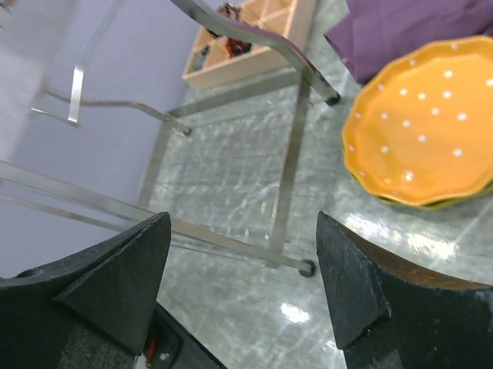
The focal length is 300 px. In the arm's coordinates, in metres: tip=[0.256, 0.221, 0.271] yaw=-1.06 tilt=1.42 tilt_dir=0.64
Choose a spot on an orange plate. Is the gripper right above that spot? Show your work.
Orange plate: pixel (424, 142)
Going straight down, the gripper lands at: (408, 286)
Error right in the picture ≈ 0.058 m
Error up in the picture ≈ 0.144 m
Picture right, in the arm's axes = (cos(yaw), sin(yaw)) = (cos(-1.06), sin(-1.06)) = (0.489, -0.872)
Picture up, in the arm's axes = (-sin(yaw), cos(yaw)) = (0.872, 0.489)
Move = error right × picture right + error up × picture up = 0.058 × (0.489, -0.872) + 0.144 × (0.872, 0.489) = (0.154, 0.020) m
Target = tip + move = (0.256, 0.221) + (0.154, 0.020) = (0.410, 0.241) m
Length of the move = √(0.154² + 0.020²) = 0.155 m
Lined up (within 0.02 m)? 0.155 ≥ 0.02, so no
